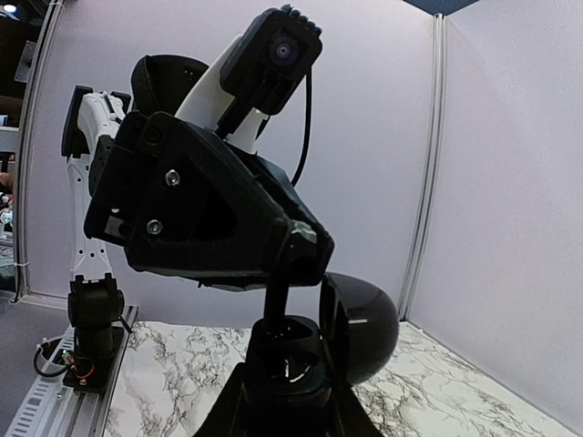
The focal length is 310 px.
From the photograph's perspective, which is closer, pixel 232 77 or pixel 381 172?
pixel 232 77

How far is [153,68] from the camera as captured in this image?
7.67 inches

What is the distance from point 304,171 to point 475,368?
612mm

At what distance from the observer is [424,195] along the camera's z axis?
85.1cm

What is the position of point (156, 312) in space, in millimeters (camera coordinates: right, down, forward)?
(-301, 227, 676)

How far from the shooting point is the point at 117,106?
0.369 metres

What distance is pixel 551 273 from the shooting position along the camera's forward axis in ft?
1.493

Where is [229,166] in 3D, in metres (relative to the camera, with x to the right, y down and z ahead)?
(-0.018, -0.017, 0.103)

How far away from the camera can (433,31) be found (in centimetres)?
80.7

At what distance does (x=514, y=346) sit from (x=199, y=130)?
720 millimetres

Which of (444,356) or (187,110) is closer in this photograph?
(187,110)

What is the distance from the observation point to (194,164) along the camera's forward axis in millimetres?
117

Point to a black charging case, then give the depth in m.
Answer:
[292,360], 0.073 m

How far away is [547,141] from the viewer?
48.7 cm

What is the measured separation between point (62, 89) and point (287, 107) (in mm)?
526

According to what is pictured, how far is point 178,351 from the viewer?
0.519 metres

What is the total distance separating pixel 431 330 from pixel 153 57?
0.868 meters

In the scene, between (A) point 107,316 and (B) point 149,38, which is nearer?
(A) point 107,316
